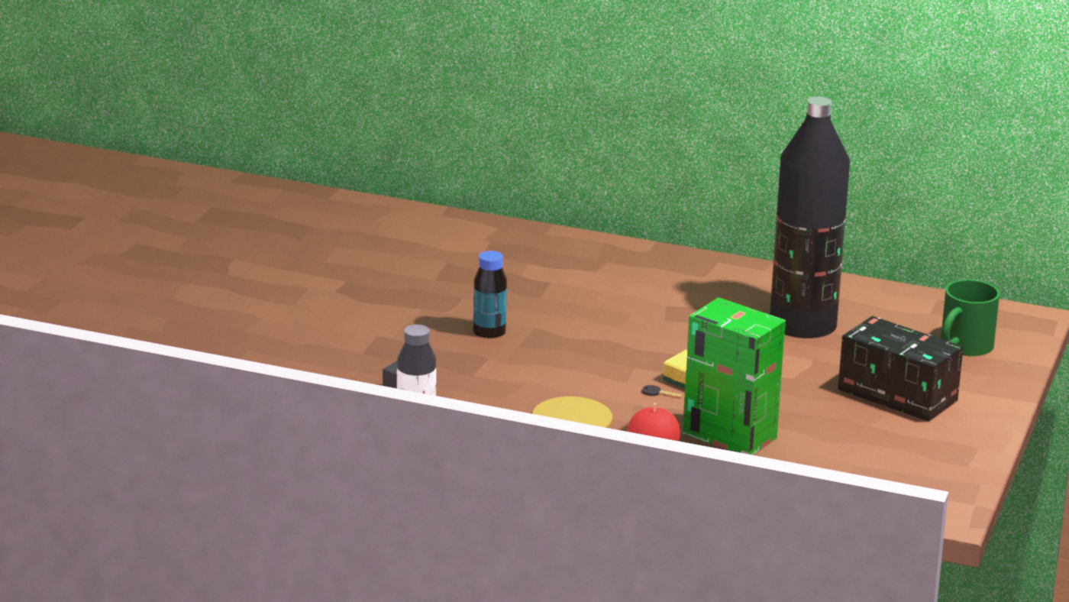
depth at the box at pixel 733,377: 3.42 m
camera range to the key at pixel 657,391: 3.59 m
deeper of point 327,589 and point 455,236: point 455,236
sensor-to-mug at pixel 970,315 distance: 3.68 m
